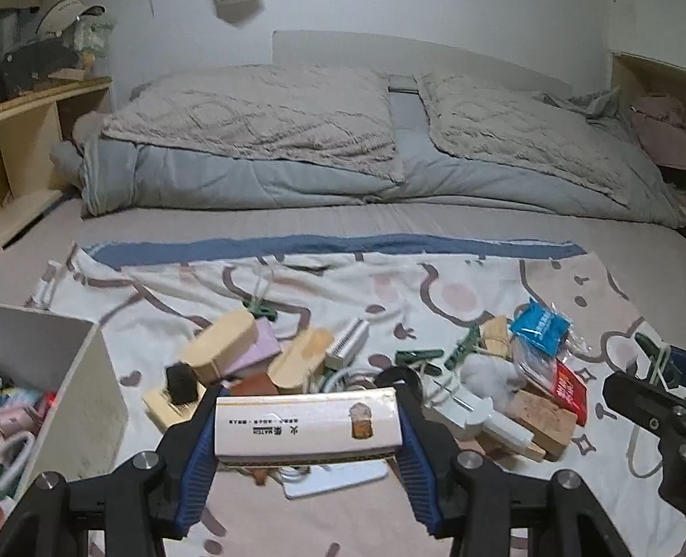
[INFO] point (x=515, y=257) or the white matchbox @ (x=308, y=426) farther away: point (x=515, y=257)
[INFO] point (x=236, y=199) camera range (centimetres): 69
[INFO] point (x=66, y=440) range from camera (centimetres): 15
[INFO] point (x=458, y=340) camera distance (centimetres): 39
